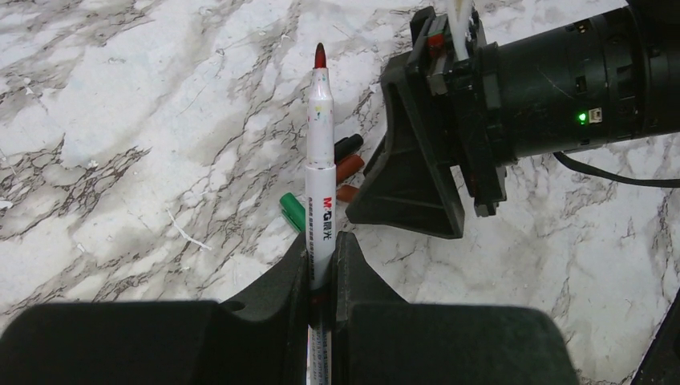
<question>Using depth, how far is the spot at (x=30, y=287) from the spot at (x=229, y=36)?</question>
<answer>approx 9.1 inches</answer>
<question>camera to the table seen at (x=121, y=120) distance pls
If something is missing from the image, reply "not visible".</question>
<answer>Somewhere near 10.1 inches.</answer>
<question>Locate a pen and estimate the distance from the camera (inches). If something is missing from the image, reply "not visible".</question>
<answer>(x=321, y=160), 4.2 inches</answer>
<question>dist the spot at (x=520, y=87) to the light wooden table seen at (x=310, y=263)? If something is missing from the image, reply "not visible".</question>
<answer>not visible</answer>
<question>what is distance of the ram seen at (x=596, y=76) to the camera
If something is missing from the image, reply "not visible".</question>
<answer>not visible</answer>
